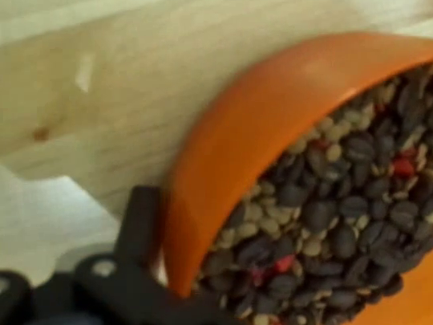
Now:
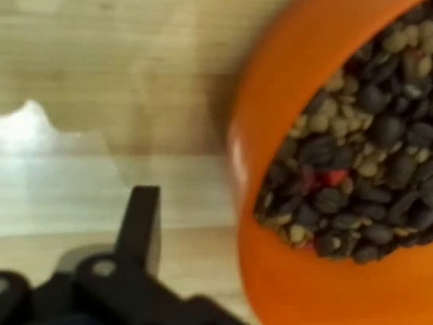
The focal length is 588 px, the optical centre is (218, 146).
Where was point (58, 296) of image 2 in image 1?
on the gripper
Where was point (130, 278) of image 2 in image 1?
on the gripper
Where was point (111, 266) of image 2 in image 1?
on the gripper
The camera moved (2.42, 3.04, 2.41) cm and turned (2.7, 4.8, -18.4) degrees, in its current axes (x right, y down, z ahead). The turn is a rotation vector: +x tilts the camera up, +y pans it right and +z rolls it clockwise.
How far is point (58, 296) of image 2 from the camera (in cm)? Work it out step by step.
In image 1: it moves with the camera, so can't triangulate
Estimated depth: about 11.2 cm
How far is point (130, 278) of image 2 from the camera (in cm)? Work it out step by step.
In image 1: it moves with the camera, so can't triangulate
Estimated depth: about 11.1 cm
